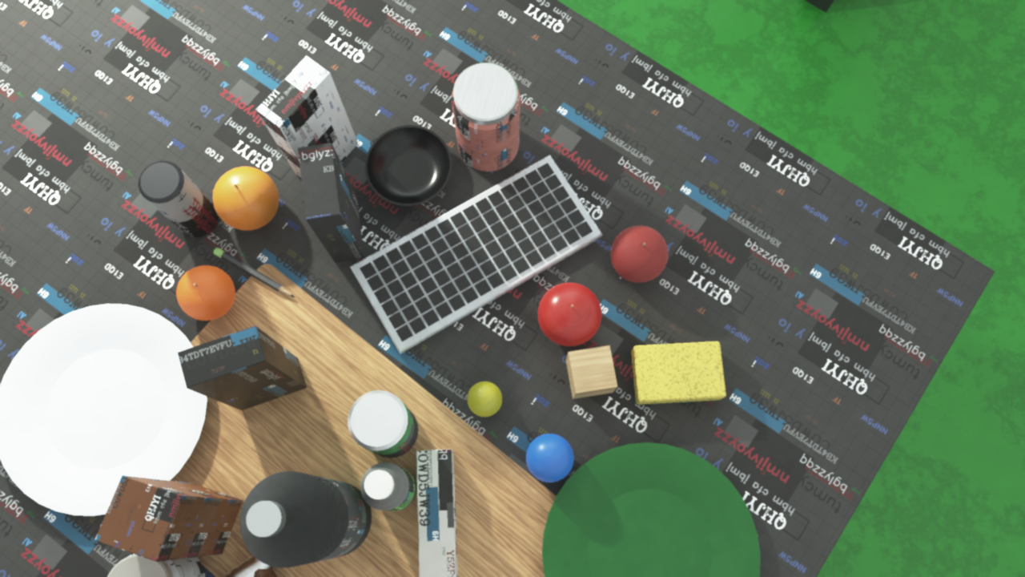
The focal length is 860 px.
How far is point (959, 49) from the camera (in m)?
2.11
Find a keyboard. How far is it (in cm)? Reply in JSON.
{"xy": [475, 253], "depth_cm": 110.3}
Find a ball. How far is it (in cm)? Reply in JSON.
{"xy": [549, 457], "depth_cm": 99.7}
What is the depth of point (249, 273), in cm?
110.5
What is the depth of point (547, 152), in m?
1.16
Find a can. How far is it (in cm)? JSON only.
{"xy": [178, 199], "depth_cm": 100.9}
